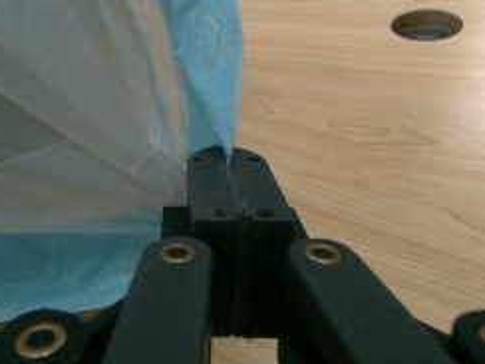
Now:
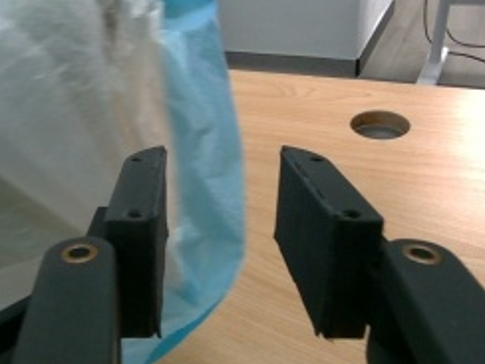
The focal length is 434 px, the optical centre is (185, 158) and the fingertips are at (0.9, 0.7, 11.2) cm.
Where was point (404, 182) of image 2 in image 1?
[455, 87]
